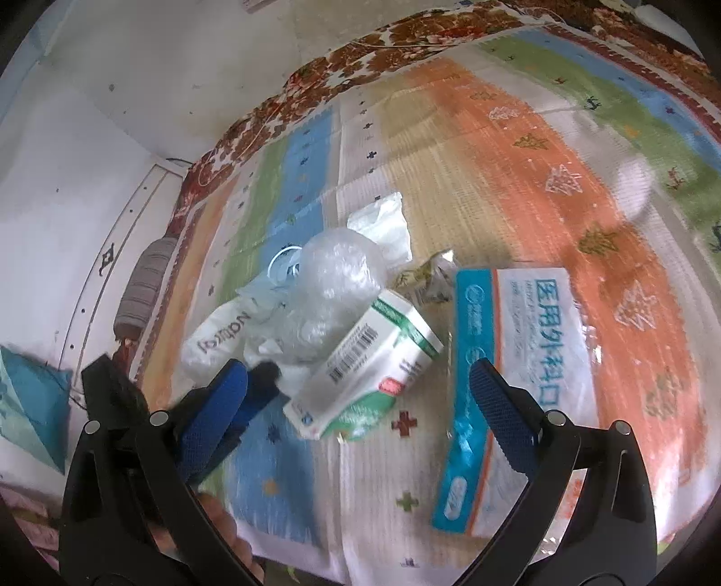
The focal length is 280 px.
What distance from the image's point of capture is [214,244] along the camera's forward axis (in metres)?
0.560

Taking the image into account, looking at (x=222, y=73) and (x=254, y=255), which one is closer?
(x=254, y=255)

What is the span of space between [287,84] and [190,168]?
65.9 cm

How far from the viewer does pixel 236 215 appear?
561 millimetres

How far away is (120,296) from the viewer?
0.788 meters

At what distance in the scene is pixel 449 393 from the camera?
174mm

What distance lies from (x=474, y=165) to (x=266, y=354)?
0.884 feet

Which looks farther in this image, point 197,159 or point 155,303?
point 197,159

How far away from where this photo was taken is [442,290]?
0.176 meters

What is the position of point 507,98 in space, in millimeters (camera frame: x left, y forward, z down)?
(-210, 281, -261)

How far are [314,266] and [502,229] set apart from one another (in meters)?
0.160

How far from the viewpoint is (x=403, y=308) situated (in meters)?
0.149

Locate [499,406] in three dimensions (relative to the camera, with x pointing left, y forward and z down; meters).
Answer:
(-0.050, 0.083, 0.043)

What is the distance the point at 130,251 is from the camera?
0.863 m

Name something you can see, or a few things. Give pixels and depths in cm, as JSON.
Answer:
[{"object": "green-and-white carton", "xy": [365, 356], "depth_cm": 14.6}, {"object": "blue-and-white mask packet", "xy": [518, 361], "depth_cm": 13.6}, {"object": "small foil wrapper", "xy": [428, 275], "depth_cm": 17.8}]

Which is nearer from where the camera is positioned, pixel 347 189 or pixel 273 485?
pixel 273 485

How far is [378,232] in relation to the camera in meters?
0.271

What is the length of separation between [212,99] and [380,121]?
3.075 ft
